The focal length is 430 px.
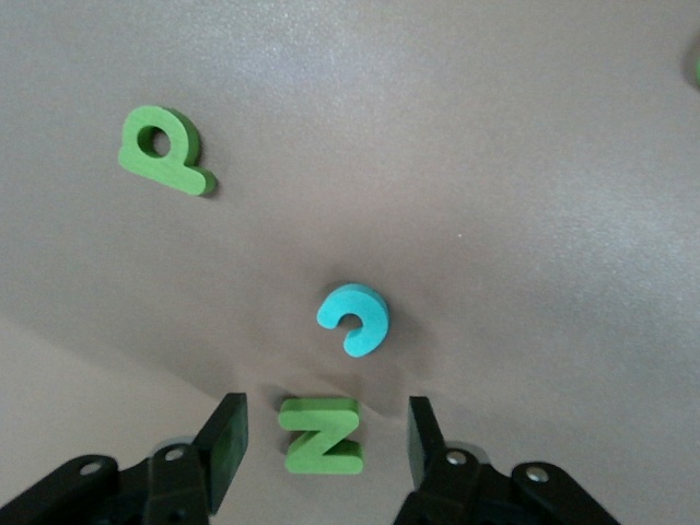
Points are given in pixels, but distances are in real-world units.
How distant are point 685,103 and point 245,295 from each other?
15.7cm

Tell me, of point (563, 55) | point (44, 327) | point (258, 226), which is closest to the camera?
point (563, 55)

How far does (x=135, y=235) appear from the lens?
15.8cm

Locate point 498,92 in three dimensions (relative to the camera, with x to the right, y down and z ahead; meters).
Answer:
(0.045, -0.055, 0.132)

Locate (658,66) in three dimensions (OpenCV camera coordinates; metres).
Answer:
(0.091, -0.060, 0.126)

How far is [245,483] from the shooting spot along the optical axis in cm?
18.4

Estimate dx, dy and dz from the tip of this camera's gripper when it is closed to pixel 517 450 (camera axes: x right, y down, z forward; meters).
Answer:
(0.075, 0.009, 0.000)

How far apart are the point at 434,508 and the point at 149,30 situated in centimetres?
16.1

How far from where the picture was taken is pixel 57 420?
0.607ft

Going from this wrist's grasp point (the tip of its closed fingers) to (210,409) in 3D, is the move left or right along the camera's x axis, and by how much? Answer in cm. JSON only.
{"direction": "left", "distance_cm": 4.9}

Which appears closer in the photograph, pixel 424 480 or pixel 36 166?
pixel 424 480

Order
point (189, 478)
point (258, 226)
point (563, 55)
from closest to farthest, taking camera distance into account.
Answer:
point (189, 478) → point (563, 55) → point (258, 226)

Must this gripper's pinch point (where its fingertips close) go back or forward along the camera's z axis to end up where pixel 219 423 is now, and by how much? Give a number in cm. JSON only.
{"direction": "back", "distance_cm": 3.1}

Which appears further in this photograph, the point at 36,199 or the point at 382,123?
the point at 36,199

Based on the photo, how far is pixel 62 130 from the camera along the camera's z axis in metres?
0.150

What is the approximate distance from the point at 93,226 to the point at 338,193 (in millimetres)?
95

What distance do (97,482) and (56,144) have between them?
118 millimetres

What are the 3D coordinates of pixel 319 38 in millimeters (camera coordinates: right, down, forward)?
(-11, -72, 134)

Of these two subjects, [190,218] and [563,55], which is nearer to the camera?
[563,55]

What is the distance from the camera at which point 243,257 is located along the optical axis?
0.156m

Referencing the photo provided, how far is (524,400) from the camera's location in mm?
159

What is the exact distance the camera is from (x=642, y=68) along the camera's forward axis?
12.6 cm

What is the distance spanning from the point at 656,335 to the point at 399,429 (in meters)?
0.099

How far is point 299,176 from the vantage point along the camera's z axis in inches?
5.74

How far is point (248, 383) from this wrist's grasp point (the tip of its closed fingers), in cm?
3.6

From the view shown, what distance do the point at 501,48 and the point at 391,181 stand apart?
0.052 meters

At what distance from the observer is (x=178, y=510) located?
0.085 metres
